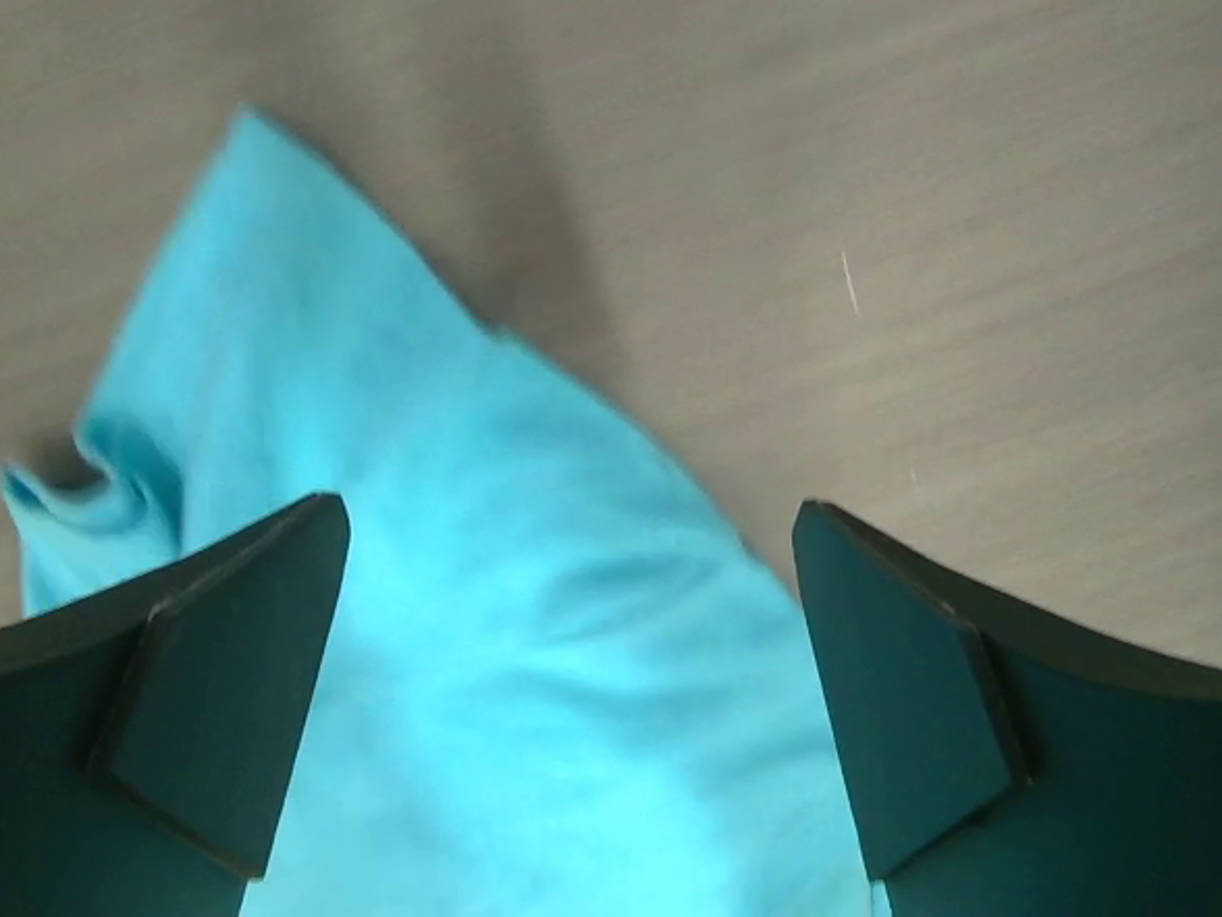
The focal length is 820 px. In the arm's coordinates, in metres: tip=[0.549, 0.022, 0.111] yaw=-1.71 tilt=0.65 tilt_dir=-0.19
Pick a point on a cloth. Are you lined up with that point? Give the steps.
Cloth: at (568, 718)
Going straight down, the gripper lands at: (556, 414)
Gap right in the image ≈ 0.004 m
Gap up in the image ≈ -0.093 m
Image right, in the arm's axes = (cos(yaw), sin(yaw)) = (cos(-1.71), sin(-1.71)) = (-0.139, -0.990)
Image up, in the arm's axes = (-sin(yaw), cos(yaw)) = (0.990, -0.139)
Move = gap right * image right + gap up * image up = 0.004 * (-0.139, -0.990) + (-0.093) * (0.990, -0.139) = (-0.093, 0.009) m
Target = tip + move = (0.549, 0.022) + (-0.093, 0.009) = (0.456, 0.031) m
Distance to move = sqrt((-0.093)^2 + 0.009^2) = 0.093 m
Lined up (within 0.02 m)? 0.093 >= 0.02, so no
